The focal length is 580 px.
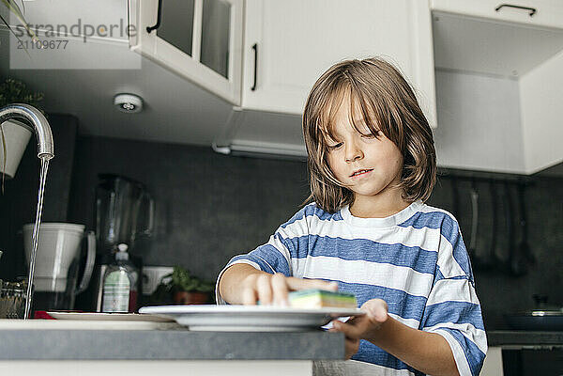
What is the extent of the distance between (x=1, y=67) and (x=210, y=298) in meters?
0.80

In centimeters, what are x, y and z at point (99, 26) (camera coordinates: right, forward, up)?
(-38, 119, 33)

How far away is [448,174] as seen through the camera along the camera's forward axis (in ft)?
6.67

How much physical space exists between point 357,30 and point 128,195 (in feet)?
2.74

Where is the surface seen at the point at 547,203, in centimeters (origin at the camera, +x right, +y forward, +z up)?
(97, 210, -6)

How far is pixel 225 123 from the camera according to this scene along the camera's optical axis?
169cm

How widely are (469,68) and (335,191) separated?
131cm

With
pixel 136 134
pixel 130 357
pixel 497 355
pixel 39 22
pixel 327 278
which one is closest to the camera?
pixel 130 357

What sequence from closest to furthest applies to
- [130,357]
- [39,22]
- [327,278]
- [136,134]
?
1. [130,357]
2. [327,278]
3. [39,22]
4. [136,134]

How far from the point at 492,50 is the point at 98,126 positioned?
1317 millimetres

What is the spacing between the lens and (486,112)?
6.99ft

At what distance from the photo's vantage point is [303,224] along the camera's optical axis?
3.37ft

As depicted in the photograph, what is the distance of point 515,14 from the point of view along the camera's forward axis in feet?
5.88

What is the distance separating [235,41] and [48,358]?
1.25 m

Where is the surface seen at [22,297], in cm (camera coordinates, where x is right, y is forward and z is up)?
(-46, 102, -19)

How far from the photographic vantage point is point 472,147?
2066 mm

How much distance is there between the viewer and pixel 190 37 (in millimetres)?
1427

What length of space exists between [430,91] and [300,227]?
2.93 ft

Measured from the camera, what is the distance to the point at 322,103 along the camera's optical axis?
0.97 m

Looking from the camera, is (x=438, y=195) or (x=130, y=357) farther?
(x=438, y=195)

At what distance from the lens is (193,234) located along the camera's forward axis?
180cm

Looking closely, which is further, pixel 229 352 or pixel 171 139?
pixel 171 139

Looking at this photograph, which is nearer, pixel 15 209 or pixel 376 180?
pixel 376 180
